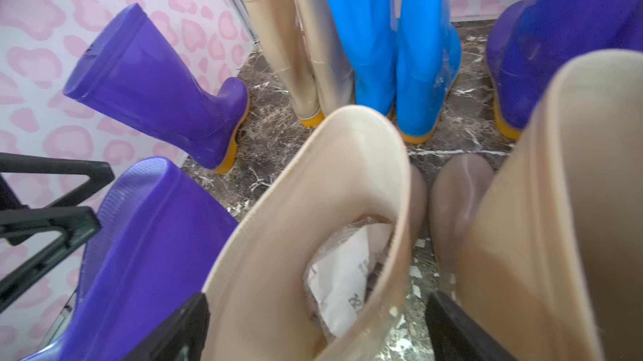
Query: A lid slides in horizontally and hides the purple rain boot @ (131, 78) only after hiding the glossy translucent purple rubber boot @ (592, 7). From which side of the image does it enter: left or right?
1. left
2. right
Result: 2
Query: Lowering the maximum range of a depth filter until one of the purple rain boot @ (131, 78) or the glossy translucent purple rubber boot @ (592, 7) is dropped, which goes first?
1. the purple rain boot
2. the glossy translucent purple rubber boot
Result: 1
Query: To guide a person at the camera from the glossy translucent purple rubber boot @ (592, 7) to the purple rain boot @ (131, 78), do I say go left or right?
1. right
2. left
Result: 2
